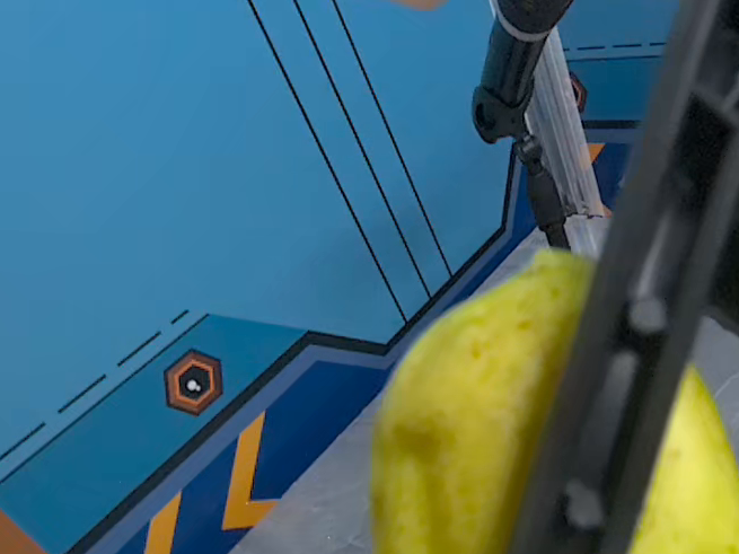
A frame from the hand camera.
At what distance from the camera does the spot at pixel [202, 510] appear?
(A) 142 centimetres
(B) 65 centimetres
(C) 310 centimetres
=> B
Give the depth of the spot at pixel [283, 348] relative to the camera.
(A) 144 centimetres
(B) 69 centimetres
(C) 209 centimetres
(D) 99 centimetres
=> B
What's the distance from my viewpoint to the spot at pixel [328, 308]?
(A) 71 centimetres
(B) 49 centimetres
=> A
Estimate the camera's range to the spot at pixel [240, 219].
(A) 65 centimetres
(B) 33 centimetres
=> A
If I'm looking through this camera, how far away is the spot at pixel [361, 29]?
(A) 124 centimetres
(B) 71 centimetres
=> B
